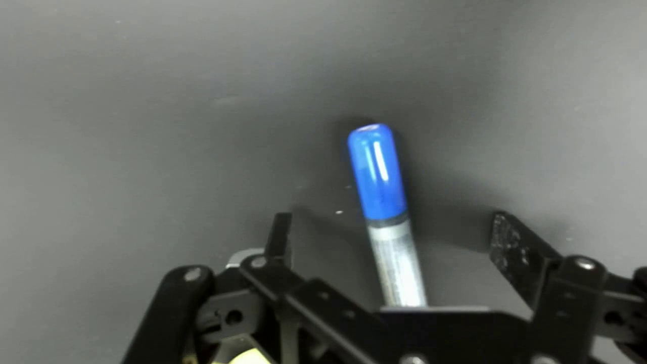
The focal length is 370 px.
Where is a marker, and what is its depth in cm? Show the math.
Position in the image: (371, 145)
Opposite edges: (366, 222), (407, 213)
Apparent size = sqrt((407 - 366)^2 + (222 - 213)^2) = 42 px
Actual size: about 1.8 cm
Depth = focal length * actual size / apparent size = 370 * 1.8 / 42 = 15.9 cm
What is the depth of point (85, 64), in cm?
16.4
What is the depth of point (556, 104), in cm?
14.3
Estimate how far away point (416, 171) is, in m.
0.160
